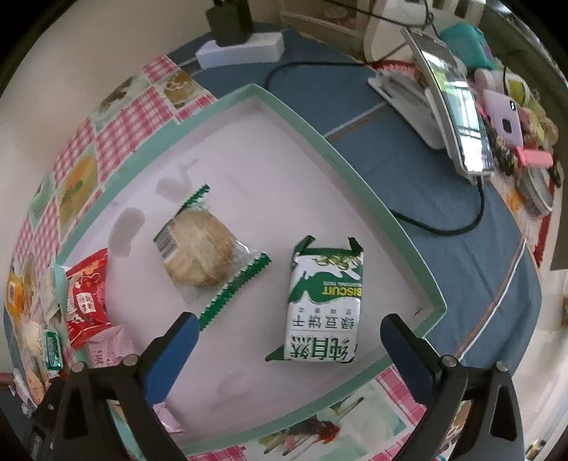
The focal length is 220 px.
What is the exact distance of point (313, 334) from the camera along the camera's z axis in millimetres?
112

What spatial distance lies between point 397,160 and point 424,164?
0.027 meters

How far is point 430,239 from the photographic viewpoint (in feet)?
0.466

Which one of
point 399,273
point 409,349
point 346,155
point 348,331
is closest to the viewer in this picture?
point 409,349

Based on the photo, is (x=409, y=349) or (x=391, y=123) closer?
(x=409, y=349)

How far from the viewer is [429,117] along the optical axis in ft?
0.508

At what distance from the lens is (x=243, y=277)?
137mm

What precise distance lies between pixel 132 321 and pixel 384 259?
21.0 centimetres

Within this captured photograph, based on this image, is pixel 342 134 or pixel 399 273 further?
pixel 342 134

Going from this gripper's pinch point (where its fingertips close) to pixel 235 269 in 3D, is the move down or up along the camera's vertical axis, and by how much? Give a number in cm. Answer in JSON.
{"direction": "up", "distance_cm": 2.4}

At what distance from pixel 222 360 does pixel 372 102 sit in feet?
0.875

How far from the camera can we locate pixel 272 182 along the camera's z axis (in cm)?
15.9

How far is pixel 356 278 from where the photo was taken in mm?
115

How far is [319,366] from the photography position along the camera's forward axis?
0.130m

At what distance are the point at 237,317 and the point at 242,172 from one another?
0.359 feet

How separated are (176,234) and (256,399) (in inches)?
5.07

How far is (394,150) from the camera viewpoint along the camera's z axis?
0.524 ft

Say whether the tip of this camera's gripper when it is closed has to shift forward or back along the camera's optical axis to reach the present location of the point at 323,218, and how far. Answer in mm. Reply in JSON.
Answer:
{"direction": "forward", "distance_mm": 21}

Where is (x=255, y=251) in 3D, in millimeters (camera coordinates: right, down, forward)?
(-20, 1, 138)

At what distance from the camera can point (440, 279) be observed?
0.136 metres

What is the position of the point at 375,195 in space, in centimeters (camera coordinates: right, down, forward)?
(5.3, -3.2, 12.2)

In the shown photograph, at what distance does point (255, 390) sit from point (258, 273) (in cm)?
8.6

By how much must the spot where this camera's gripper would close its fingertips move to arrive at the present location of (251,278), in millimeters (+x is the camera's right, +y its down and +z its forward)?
(-24, -18, 9)

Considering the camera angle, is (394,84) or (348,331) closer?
(348,331)

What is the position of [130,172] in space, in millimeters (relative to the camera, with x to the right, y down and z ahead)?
(-143, -70, 152)

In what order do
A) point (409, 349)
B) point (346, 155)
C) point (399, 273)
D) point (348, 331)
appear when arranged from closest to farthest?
point (409, 349) < point (348, 331) < point (399, 273) < point (346, 155)

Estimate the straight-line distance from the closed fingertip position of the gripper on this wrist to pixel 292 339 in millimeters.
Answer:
21
